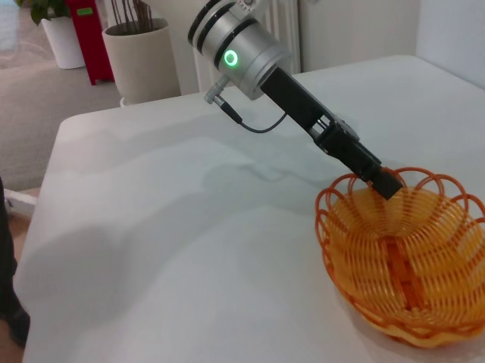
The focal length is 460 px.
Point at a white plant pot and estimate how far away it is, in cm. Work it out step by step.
Location: (59, 29)
Endpoints: (56, 18), (71, 68)
Size in the image = sqrt((71 - 56)^2 + (68 - 18)^2) = 52 px
Actual size ≈ 31.8 cm
Distance from the camera = focal length * actual size / size in the image = 460 * 31.8 / 52 = 281.3 cm
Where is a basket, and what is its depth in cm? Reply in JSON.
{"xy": [405, 256], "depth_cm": 35.5}
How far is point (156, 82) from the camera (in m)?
1.801
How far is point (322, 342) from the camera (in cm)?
30.6
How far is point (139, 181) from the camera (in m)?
0.524
